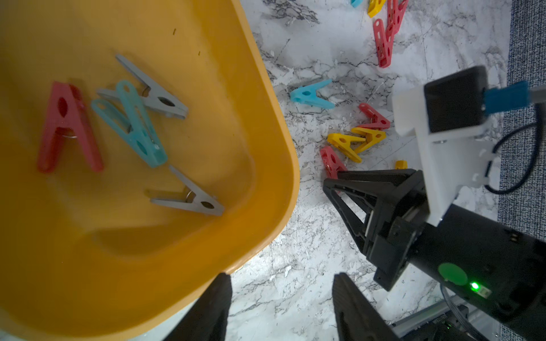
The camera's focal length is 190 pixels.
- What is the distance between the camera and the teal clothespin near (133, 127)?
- 0.130 meters
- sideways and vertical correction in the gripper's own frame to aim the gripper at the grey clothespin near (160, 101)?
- Left 0.087 meters / up 0.069 meters
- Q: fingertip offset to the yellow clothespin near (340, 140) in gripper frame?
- Right 0.074 meters / up 0.019 meters / forward 0.155 meters
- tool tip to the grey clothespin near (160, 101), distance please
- 0.141 meters
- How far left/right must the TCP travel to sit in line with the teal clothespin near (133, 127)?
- Left 0.098 meters
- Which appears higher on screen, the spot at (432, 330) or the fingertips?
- The fingertips
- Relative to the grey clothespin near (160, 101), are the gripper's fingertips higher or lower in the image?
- Lower
